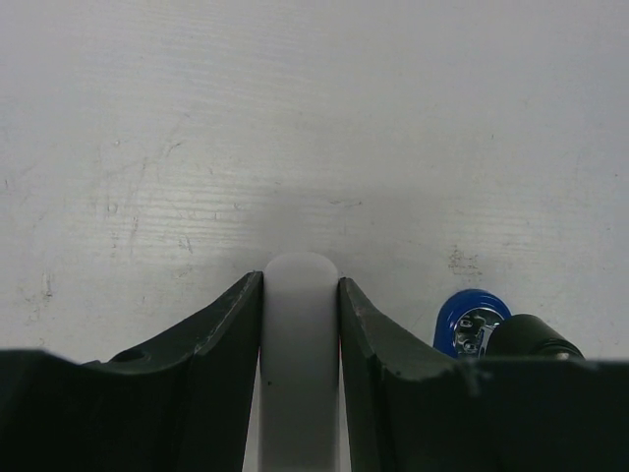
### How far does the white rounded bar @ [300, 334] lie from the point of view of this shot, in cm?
13.2

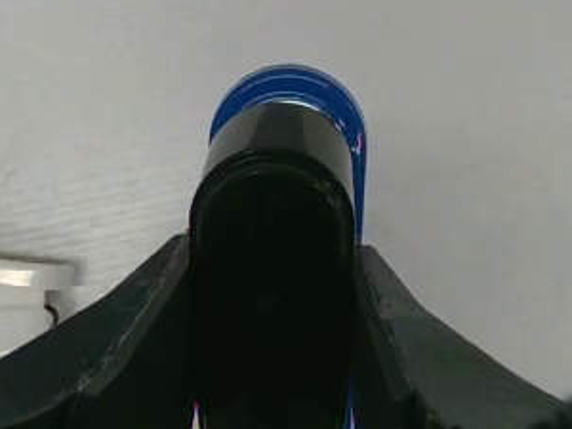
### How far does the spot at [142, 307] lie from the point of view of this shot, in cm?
10.5

